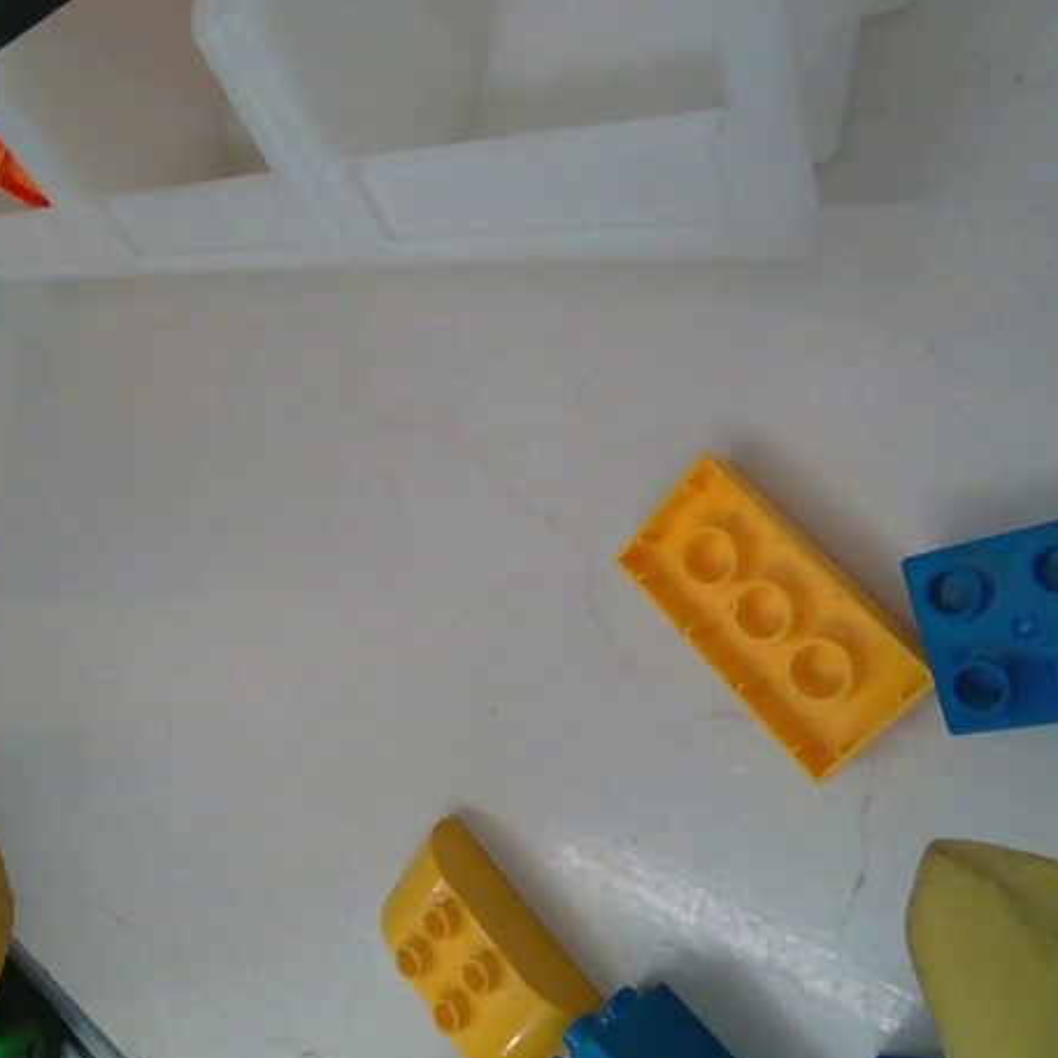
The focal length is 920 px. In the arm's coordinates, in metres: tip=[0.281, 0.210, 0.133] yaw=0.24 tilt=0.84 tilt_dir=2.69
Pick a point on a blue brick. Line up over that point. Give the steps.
Blue brick: at (1035, 626)
Where the gripper would land: (829, 739)
Offset right in the picture ≈ 0.036 m
Offset up in the picture ≈ 0.023 m
Picture right, in the arm's axes = (cos(yaw), sin(yaw)) = (cos(0.24), sin(0.24)) = (0.971, 0.238)
Picture up, in the arm's axes = (-sin(yaw), cos(yaw)) = (-0.238, 0.971)
Move = offset right × picture right + offset up × picture up = 0.036 × (0.971, 0.238) + 0.023 × (-0.238, 0.971) = (0.029, 0.031) m
Target = tip + move = (0.281, 0.210) + (0.029, 0.031) = (0.310, 0.241) m
Distance to move = √(0.029² + 0.031²) = 0.042 m
Lined up before moving (within 0.02 m)? 0.042 ≥ 0.02, so no
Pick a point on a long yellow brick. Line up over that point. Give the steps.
Long yellow brick: at (770, 615)
Where the gripper would land: (829, 739)
Offset right in the picture ≈ -0.013 m
Offset up in the picture ≈ 0.024 m
Picture right, in the arm's axes = (cos(yaw), sin(yaw)) = (cos(0.24), sin(0.24)) = (0.971, 0.238)
Picture up, in the arm's axes = (-sin(yaw), cos(yaw)) = (-0.238, 0.971)
Move = offset right × picture right + offset up × picture up = -0.013 × (0.971, 0.238) + 0.024 × (-0.238, 0.971) = (-0.018, 0.020) m
Target = tip + move = (0.281, 0.210) + (-0.018, 0.020) = (0.263, 0.230) m
Distance to move = √((-0.018)² + 0.020²) = 0.027 m
Lined up before moving (within 0.02 m)? 0.027 ≥ 0.02, so no
